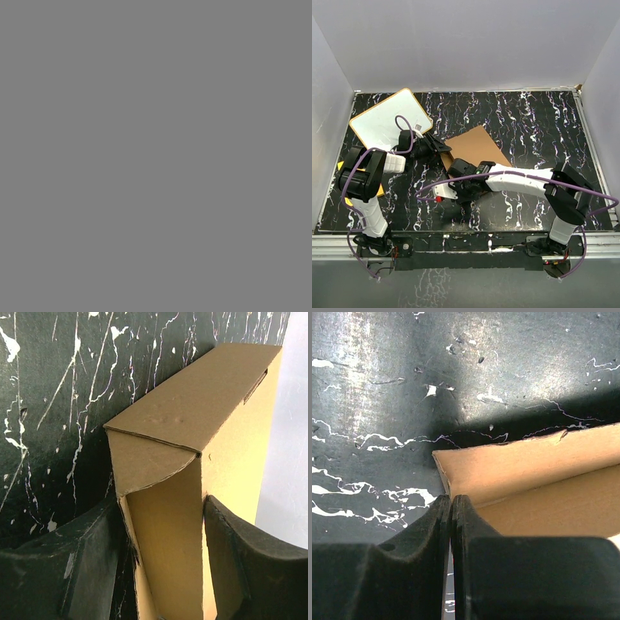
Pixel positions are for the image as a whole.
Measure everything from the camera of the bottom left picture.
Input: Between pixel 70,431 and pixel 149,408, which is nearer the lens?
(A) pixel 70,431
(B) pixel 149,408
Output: A
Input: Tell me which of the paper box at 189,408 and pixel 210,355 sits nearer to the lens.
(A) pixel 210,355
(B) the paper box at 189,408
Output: B
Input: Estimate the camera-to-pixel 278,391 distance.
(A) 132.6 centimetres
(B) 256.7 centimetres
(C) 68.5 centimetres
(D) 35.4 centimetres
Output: C
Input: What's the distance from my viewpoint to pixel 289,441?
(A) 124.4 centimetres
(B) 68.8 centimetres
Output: B
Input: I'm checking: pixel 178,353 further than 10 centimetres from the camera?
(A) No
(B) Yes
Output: B
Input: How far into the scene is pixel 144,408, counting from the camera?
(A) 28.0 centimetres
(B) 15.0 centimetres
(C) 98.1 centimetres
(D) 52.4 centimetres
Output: B
